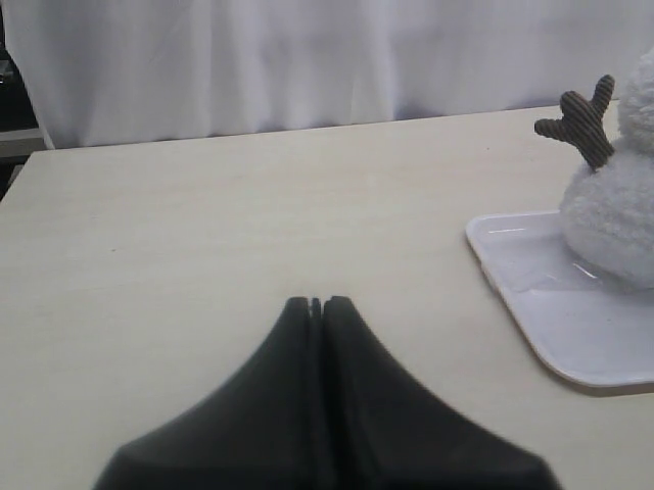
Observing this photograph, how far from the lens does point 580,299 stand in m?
0.400

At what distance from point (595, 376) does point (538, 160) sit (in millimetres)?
331

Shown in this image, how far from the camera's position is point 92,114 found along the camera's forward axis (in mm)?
632

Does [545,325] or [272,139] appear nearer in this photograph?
[545,325]

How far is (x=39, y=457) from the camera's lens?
0.976ft

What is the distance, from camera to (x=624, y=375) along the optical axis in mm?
336

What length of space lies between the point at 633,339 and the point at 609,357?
3.0cm

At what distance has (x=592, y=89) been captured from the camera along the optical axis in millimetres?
749

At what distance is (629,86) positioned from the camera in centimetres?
39.0

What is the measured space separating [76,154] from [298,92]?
11.64 inches

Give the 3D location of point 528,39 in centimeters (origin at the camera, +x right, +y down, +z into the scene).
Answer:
(27.4, -24.8, 68.7)

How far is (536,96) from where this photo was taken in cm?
74.1

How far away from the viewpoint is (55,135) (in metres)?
0.641

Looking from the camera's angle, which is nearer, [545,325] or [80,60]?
[545,325]

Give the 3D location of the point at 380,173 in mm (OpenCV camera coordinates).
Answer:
(64, -58, 588)

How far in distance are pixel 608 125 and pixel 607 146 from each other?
34.0 cm

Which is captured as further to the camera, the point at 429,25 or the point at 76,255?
the point at 429,25
